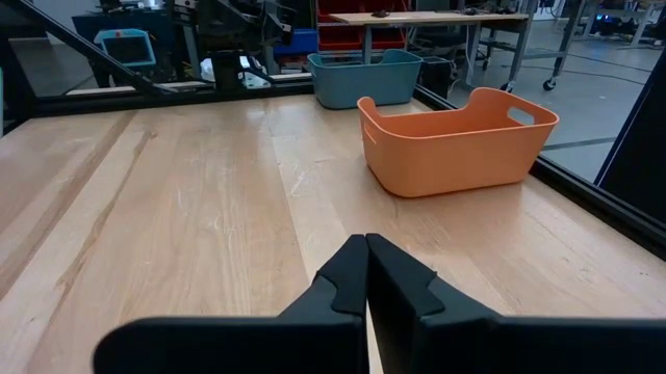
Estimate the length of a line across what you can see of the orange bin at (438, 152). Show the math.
True size ≈ 19.5 cm
Edge pixels: (364, 148), (547, 135)
Size in the image = √((547 − 364)² + (148 − 135)²) = 183 px
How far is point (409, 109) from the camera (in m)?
0.626
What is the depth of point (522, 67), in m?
4.306
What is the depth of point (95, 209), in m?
0.361
